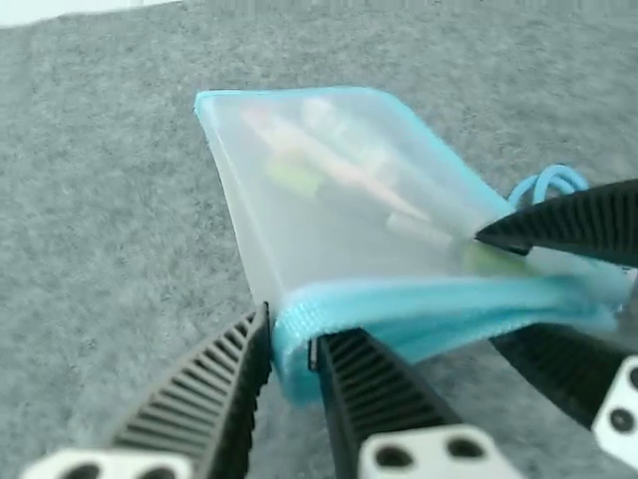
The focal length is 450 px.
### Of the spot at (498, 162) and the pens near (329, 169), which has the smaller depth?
pens near (329, 169)

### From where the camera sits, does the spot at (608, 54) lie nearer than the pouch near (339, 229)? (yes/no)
No

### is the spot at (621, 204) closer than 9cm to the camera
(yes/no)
No

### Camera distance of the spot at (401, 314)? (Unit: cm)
12.1

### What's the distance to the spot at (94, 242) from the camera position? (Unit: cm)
25.2

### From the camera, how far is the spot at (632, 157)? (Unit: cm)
27.1

